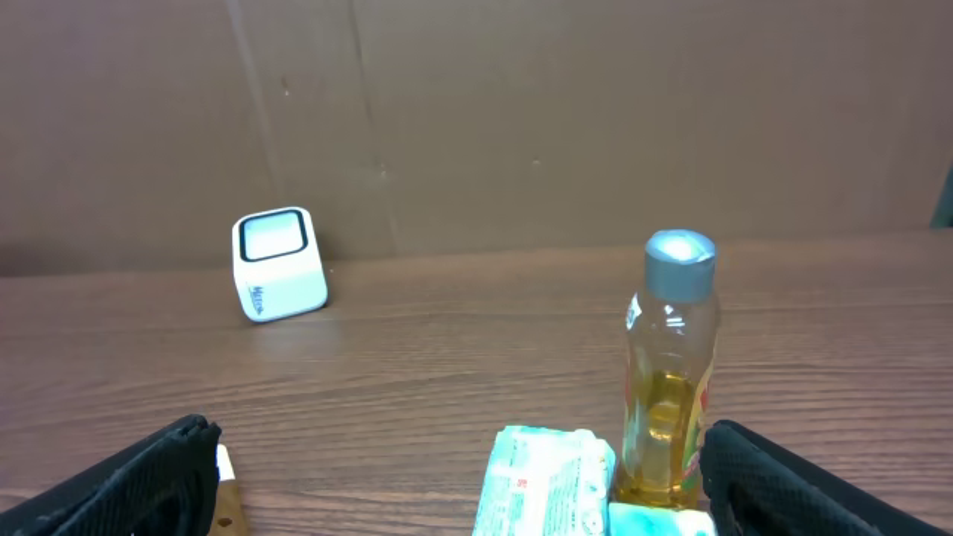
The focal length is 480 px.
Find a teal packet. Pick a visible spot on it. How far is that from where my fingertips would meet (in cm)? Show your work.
Where the fingertips would meet: at (471, 443), depth ≈ 9.5 cm
Teal packet: at (550, 477), depth ≈ 27.1 cm
Ahead = object depth − fingertip depth = 27.1 − 9.5 = 17.6 cm
Right of the fingertips ≈ 4.4 cm
Down from the fingertips ≈ 8.4 cm
Straight-line distance = √(ahead² + right² + down²) = √(17.6² + 4.4² + 8.4²) = 20.0 cm
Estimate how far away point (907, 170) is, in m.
0.549
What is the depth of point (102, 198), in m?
0.674
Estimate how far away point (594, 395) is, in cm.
37.2
